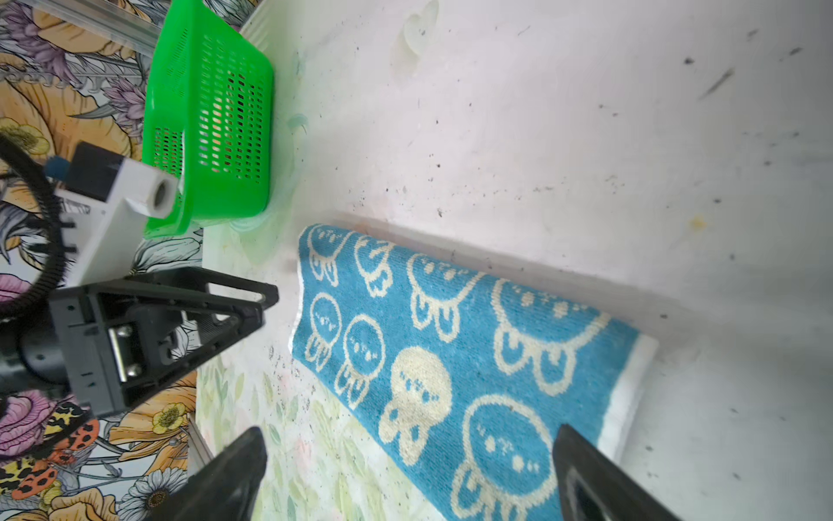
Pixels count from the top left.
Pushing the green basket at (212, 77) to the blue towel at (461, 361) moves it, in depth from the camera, closer
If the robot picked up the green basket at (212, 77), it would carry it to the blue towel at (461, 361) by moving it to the right in the frame.
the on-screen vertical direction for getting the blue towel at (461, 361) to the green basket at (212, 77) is up
